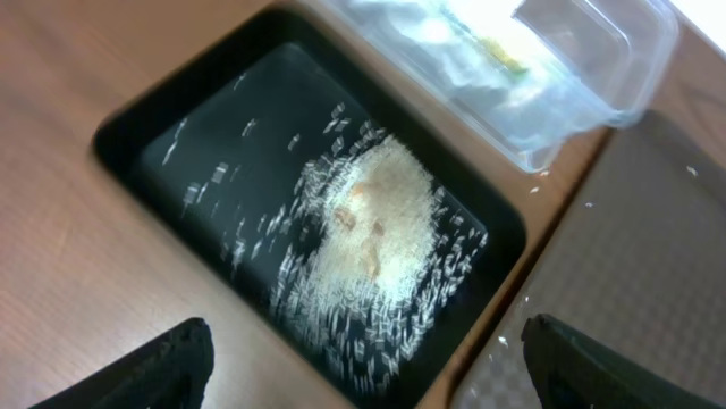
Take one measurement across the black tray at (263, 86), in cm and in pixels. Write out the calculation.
Real size ~ 28.8 cm
Edges: (183, 68), (464, 336)
Apparent size = sqrt((464 - 183)**2 + (336 - 68)**2) = 388 px
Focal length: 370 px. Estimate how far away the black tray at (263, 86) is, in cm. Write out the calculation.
Distance from the camera = focal length * real size / apparent size = 370 * 28.8 / 388 = 27.5 cm
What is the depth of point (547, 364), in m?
0.08
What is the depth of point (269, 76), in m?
0.30
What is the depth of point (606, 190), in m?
0.37
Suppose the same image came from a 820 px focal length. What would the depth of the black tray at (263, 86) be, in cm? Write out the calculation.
Distance from the camera = focal length * real size / apparent size = 820 * 28.8 / 388 = 60.9 cm
